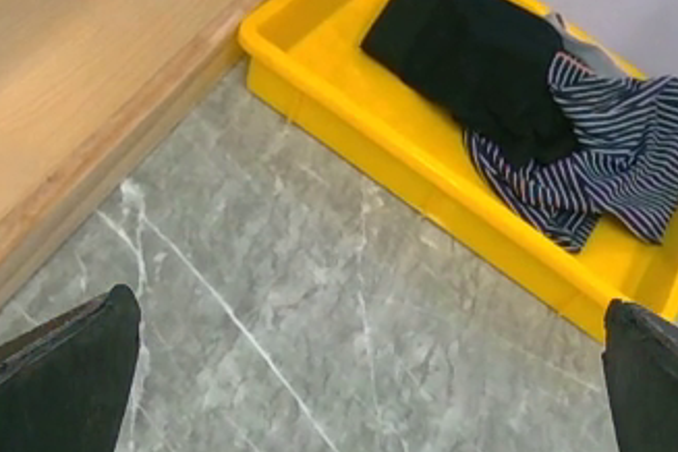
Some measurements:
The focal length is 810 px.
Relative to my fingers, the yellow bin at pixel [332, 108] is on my left.
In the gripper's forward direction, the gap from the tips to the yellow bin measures 342 millimeters.
